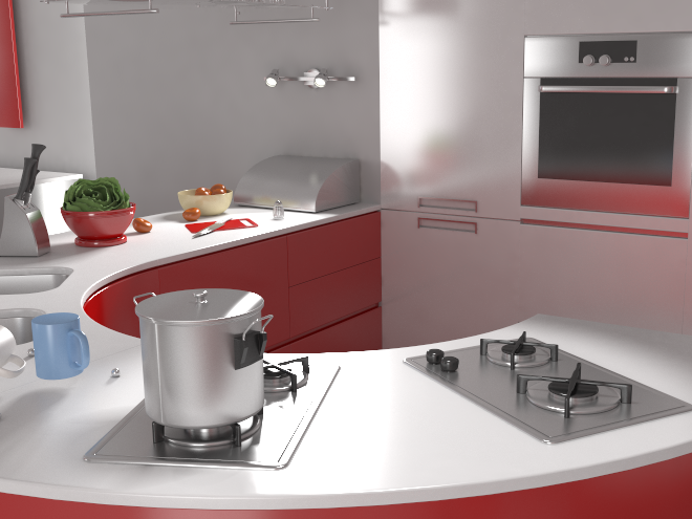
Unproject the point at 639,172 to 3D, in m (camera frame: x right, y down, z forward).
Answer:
(0.98, -0.29, 3.07)

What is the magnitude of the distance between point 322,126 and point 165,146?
35.5 inches

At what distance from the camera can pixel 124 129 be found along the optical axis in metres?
4.43

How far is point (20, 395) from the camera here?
1.61 m

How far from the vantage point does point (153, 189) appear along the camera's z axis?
14.4 ft

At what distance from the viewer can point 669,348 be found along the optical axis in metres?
1.79

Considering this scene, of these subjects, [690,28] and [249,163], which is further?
[249,163]

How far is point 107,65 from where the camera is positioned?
442cm

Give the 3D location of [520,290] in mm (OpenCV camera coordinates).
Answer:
(644, 116, 3403)

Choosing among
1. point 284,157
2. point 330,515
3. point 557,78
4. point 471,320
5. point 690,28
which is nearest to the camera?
point 330,515

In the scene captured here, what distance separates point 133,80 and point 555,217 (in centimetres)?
213

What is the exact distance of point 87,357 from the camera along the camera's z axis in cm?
162

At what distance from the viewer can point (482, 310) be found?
11.5 feet

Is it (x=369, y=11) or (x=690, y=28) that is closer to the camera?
(x=690, y=28)

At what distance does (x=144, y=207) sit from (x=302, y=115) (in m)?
1.06

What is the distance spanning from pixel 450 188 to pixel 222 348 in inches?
89.5

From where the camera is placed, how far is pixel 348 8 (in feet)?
11.8

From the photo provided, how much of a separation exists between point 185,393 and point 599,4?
2.27 metres

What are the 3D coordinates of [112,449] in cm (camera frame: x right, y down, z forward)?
(-34, 28, 137)

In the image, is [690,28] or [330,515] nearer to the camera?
[330,515]

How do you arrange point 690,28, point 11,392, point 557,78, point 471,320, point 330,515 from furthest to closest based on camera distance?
point 471,320, point 557,78, point 690,28, point 11,392, point 330,515

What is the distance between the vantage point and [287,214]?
11.4 ft

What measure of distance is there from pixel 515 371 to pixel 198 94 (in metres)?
2.80
